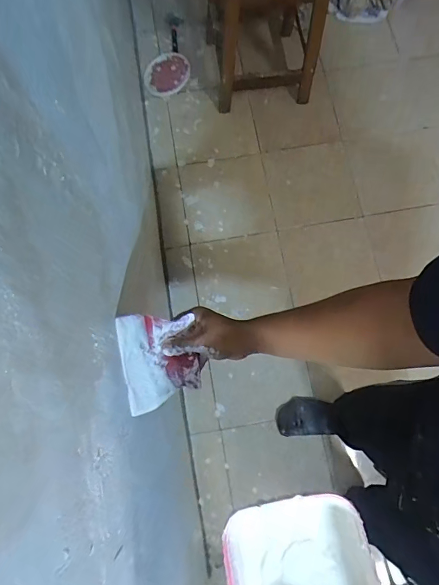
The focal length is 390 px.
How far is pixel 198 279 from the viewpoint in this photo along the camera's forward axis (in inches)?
49.93

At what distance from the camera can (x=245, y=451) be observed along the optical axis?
1.137 meters

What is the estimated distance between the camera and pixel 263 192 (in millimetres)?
1314

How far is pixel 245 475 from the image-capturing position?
1123 mm

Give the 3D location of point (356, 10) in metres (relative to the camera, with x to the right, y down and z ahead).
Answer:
(0.482, -0.993, 1.379)

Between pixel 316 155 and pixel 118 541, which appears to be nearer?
pixel 118 541

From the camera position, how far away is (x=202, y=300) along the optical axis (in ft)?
4.145

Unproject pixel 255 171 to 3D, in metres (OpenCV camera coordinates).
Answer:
(0.121, -0.405, 1.309)

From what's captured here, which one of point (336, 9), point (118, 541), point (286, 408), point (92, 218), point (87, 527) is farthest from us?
point (336, 9)

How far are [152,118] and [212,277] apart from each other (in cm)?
61.6

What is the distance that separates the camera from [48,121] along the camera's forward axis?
361 millimetres

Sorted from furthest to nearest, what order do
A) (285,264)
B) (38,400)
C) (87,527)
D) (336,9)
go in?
(336,9), (285,264), (87,527), (38,400)

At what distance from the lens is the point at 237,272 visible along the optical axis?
1.252m

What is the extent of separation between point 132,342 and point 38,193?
238mm

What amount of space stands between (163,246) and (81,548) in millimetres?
1042

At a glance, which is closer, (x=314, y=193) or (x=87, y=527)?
(x=87, y=527)

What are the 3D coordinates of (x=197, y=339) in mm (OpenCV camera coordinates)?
(-29, 60, 503)

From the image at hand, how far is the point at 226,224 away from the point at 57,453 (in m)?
1.104

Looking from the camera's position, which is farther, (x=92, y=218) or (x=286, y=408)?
(x=286, y=408)

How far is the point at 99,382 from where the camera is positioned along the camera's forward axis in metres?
0.395

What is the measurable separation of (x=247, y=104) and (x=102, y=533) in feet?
4.407

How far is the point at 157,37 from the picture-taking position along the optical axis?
1.498 meters

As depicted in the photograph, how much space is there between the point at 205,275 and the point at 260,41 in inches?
32.34
